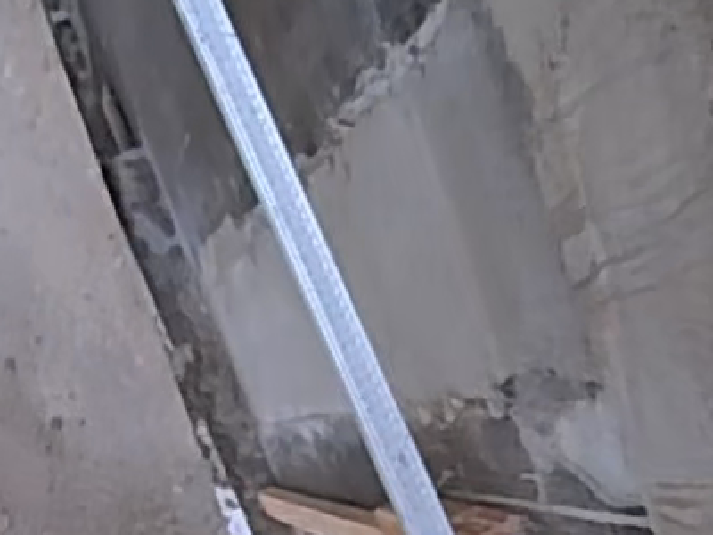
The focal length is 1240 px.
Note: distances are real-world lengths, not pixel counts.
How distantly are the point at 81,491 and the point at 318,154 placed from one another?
59.2cm

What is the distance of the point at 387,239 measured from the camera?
4.423ft

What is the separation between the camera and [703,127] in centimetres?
63.7

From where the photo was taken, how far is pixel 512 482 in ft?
3.957

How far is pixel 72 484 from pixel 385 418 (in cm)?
27.6

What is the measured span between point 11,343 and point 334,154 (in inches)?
20.47

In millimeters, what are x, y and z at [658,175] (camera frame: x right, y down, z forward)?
(161, -49, 687)

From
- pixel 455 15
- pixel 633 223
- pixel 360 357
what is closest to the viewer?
pixel 633 223

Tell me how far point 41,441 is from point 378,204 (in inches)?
18.52

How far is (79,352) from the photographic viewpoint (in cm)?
103.5

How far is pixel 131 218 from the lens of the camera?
9.639 feet

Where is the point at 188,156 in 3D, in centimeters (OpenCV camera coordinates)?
(-33.5, -22.0, 246.7)

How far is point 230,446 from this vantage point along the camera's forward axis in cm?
278.3

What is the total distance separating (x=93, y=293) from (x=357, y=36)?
37.8cm

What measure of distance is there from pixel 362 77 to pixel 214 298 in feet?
4.864

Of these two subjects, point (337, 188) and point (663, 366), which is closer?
point (663, 366)

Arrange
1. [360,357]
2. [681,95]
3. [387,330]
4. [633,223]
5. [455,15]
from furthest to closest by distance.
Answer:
[387,330]
[360,357]
[455,15]
[633,223]
[681,95]

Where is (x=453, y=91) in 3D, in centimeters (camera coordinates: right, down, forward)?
(7.9, -14.4, 105.0)

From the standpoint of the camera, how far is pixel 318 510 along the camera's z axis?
7.216 feet

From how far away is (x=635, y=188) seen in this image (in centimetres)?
71.0

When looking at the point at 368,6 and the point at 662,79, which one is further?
the point at 368,6

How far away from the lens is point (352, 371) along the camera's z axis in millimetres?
1092
